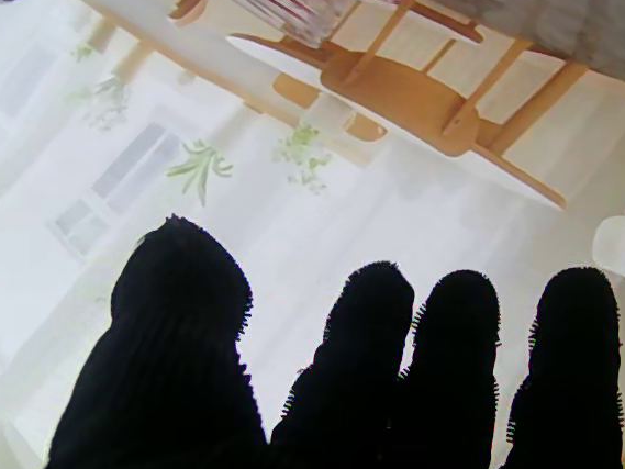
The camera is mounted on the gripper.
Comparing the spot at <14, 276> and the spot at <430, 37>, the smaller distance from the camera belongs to the spot at <430, 37>.
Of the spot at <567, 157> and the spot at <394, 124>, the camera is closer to the spot at <567, 157>.
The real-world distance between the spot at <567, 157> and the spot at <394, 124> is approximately 15.1 cm.
